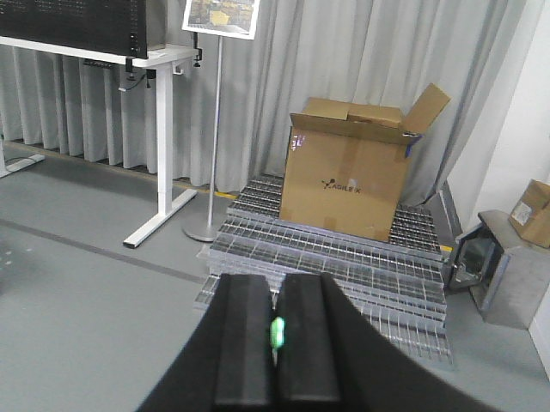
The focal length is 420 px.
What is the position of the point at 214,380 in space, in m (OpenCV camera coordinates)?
(-0.011, 0.034, 0.076)

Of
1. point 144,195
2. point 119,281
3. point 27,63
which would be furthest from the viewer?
point 27,63

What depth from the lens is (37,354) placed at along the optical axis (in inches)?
53.93

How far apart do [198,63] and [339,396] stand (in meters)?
2.18

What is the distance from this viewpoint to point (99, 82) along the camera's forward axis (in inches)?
99.50

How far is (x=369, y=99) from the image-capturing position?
7.400ft

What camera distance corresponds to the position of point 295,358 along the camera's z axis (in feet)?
0.28

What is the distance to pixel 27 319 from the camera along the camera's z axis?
1496 mm

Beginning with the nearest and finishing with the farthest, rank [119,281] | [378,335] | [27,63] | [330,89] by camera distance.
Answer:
1. [378,335]
2. [119,281]
3. [330,89]
4. [27,63]

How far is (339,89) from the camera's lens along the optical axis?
2264 mm

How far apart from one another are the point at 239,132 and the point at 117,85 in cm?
78.2

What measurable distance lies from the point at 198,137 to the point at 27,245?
3.386 ft

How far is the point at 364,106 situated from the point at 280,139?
51.2 cm

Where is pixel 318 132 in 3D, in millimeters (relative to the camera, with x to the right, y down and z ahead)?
(180, -239, 1720)

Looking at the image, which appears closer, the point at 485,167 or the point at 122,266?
the point at 122,266

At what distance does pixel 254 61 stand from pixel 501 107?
1.22 m

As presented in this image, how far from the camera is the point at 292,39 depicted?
87.28 inches

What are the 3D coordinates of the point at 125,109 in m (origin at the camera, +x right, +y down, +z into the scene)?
(-0.875, -0.486, 2.524)

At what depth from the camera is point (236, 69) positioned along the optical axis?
2266 millimetres

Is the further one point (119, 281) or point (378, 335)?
point (119, 281)

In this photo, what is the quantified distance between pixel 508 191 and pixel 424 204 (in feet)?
1.31

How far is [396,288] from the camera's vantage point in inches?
67.55

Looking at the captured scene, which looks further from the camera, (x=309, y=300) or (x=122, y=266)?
(x=122, y=266)
